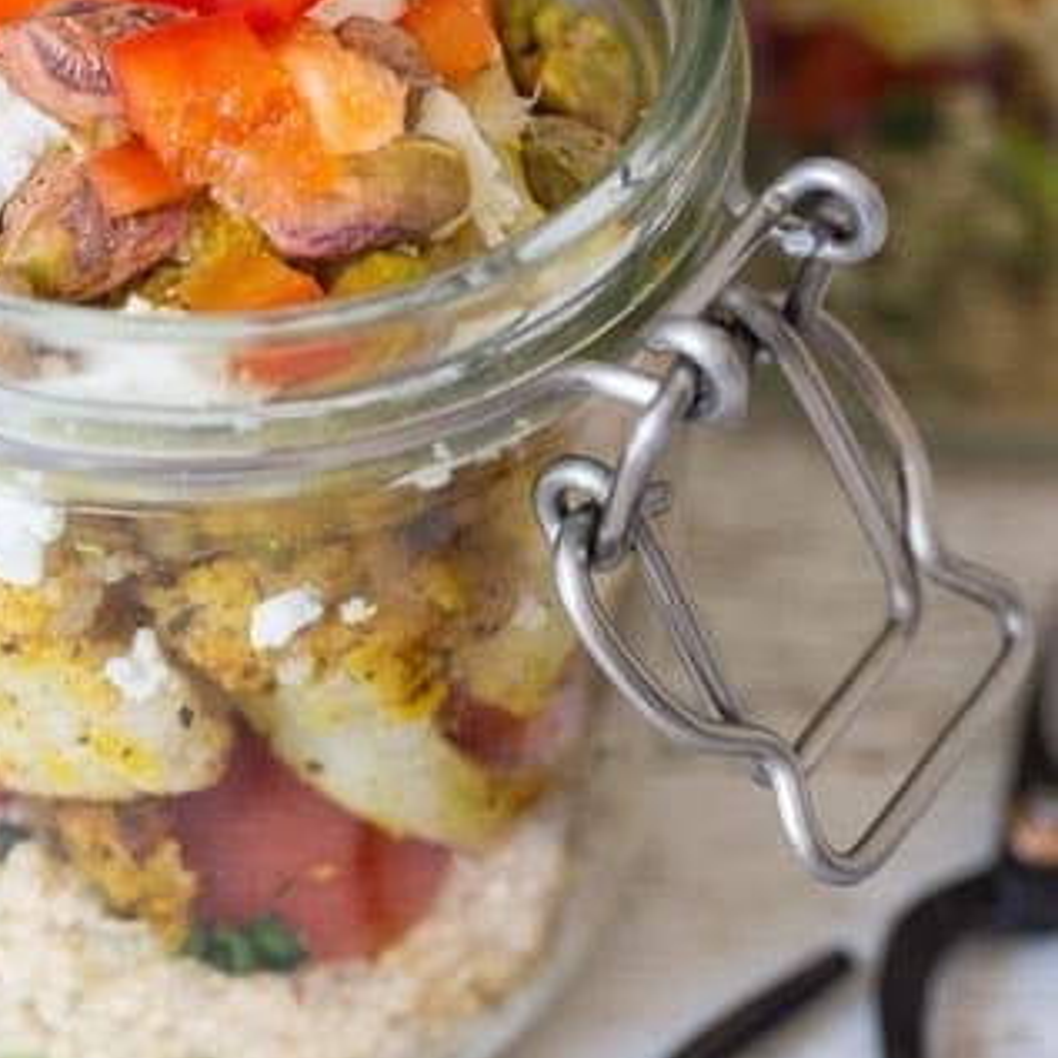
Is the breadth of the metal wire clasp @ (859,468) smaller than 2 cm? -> nope
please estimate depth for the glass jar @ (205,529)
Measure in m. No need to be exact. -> ~0.46 m
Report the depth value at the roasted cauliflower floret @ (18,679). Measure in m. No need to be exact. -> ~0.47 m
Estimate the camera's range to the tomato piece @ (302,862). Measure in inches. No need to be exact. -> ~19 in
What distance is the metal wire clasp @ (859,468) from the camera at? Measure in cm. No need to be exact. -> ~48 cm
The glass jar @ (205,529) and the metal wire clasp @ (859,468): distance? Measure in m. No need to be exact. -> ~0.06 m
